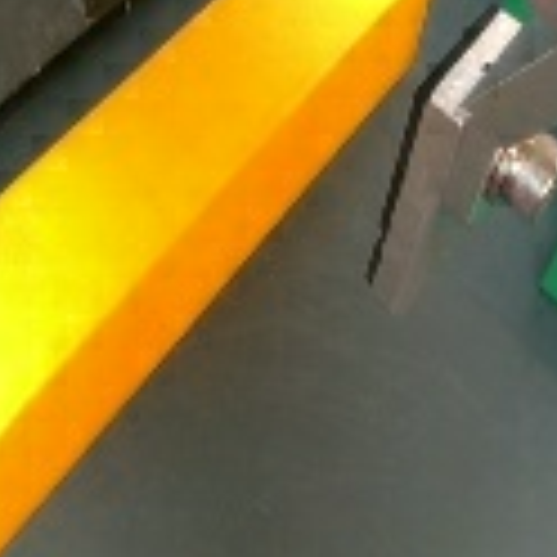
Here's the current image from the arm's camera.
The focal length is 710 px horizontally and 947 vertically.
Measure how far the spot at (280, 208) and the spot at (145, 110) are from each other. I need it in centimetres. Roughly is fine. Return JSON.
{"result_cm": 5}
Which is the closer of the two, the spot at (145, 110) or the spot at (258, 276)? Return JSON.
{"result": "spot at (145, 110)"}
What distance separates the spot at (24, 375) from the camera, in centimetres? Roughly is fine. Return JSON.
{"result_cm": 14}
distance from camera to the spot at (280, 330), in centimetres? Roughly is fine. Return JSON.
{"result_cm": 20}
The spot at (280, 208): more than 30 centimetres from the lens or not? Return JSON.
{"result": false}
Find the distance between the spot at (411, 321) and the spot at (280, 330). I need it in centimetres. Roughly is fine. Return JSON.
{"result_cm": 4}
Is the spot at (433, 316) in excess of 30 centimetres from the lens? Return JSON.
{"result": false}
